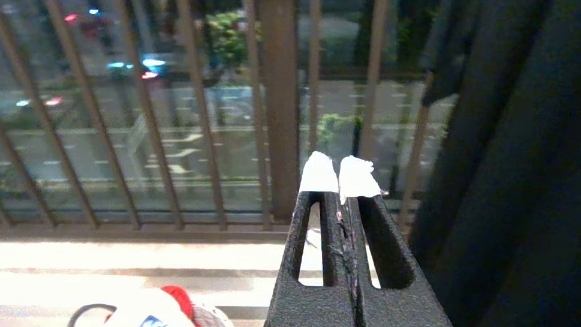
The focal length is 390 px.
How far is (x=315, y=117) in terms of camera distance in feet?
3.112

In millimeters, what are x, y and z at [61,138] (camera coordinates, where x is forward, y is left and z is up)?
(1065, 622, 66)

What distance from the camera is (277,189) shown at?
3.624 ft

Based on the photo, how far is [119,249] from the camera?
3.827ft

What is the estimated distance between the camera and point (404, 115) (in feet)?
3.056

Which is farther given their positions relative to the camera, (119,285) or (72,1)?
(119,285)

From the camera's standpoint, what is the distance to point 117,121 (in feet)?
3.327

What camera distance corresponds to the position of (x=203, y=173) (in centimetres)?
111.9

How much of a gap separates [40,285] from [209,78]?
97.5 cm

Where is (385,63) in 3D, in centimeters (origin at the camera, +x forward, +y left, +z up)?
(85.6, -21.1, 22.0)

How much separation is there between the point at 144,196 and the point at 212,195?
21.3 centimetres

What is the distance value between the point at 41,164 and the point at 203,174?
0.469m

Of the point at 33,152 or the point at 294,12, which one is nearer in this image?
the point at 294,12

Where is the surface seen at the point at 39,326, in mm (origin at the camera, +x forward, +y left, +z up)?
(1229, 807, -526)

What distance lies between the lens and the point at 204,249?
3.760ft

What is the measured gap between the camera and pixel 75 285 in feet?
4.196

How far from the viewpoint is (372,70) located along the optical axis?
865mm

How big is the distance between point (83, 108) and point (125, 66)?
187mm

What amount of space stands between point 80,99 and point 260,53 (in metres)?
0.483

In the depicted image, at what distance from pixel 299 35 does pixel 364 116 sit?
0.834ft
